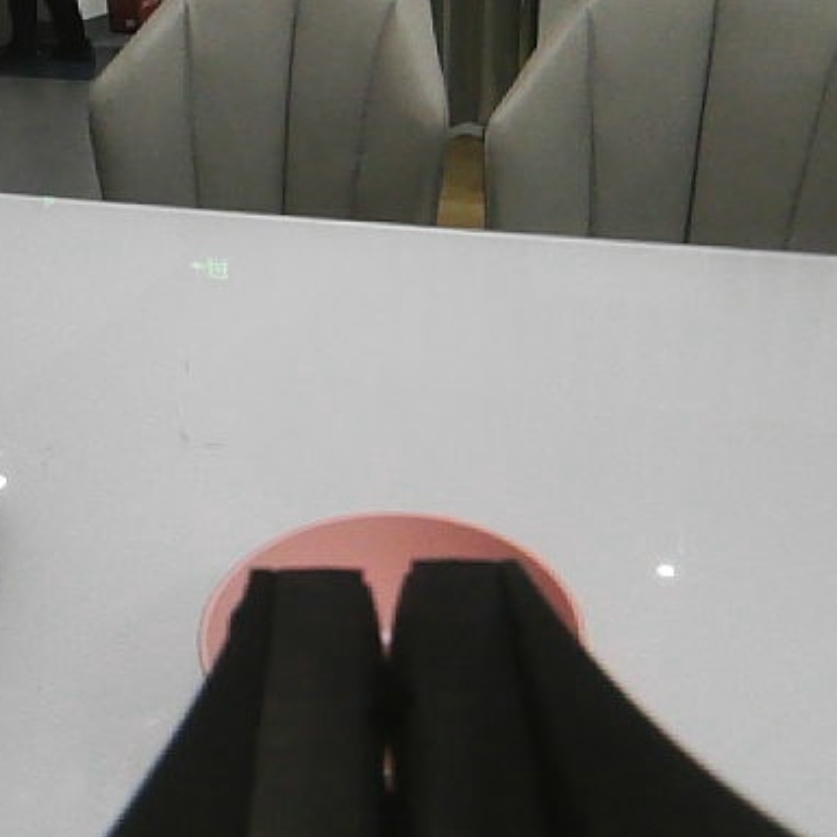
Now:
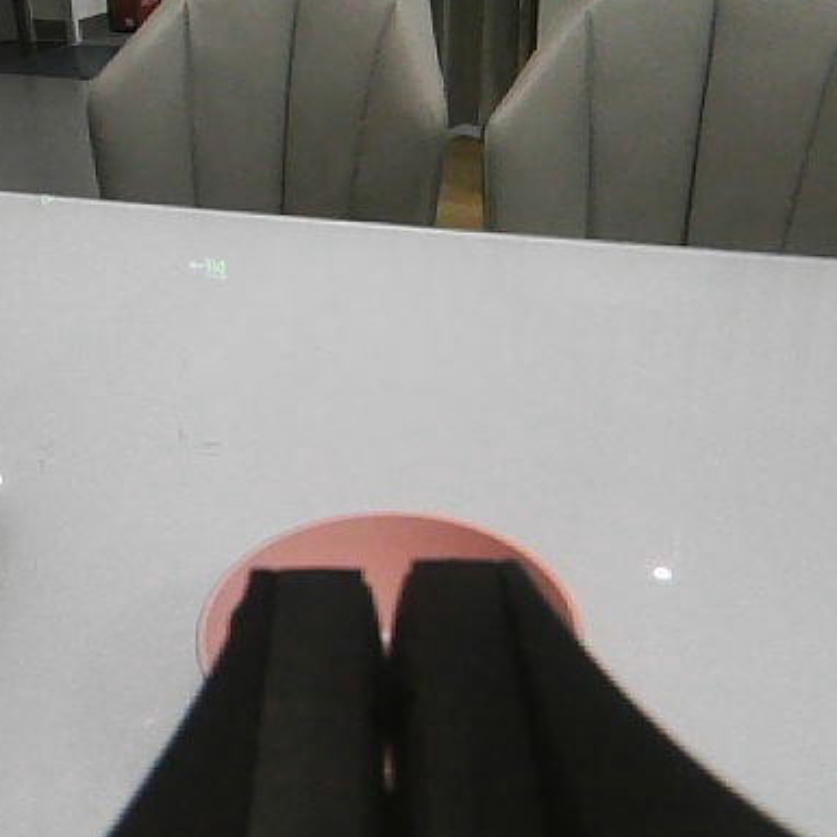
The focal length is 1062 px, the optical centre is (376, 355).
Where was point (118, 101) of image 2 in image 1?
[119, 102]
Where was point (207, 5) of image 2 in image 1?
[207, 6]
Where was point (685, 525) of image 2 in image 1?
[689, 523]
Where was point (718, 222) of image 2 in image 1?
[720, 220]
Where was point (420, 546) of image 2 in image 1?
[421, 546]
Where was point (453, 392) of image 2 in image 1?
[455, 391]
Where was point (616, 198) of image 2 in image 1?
[617, 196]
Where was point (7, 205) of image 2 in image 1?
[8, 207]
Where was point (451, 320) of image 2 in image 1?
[452, 320]
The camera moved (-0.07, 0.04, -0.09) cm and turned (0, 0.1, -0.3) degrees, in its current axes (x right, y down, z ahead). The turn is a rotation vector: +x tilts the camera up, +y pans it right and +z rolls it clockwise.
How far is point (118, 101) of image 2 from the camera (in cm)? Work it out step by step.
Same point in image 1: (119, 102)
Lens distortion: small
Corrected for the turn = (119, 102) rotated by (0, -0.1, 0.3) degrees = (118, 101)
Parallax in x = 118 − 118 = 0 px, too small to triangulate
Estimated depth ≈ 135.3 cm
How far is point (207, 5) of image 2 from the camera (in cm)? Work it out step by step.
Same point in image 1: (207, 6)
Lens distortion: small
Corrected for the turn = (207, 6) rotated by (0, -0.1, 0.3) degrees = (207, 5)
Parallax in x = 207 − 207 = 0 px, too small to triangulate
Estimated depth ≈ 139.6 cm
